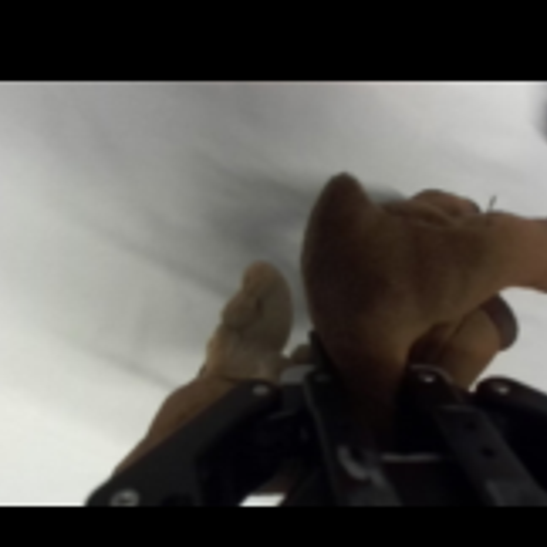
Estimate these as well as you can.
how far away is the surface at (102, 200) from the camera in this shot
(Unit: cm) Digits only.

25.9

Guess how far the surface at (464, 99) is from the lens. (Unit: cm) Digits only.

24.7

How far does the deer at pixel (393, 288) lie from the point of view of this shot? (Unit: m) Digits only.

0.124

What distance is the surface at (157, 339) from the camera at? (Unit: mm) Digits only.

275

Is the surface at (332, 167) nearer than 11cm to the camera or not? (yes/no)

No.

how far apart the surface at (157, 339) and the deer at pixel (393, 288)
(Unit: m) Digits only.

0.194

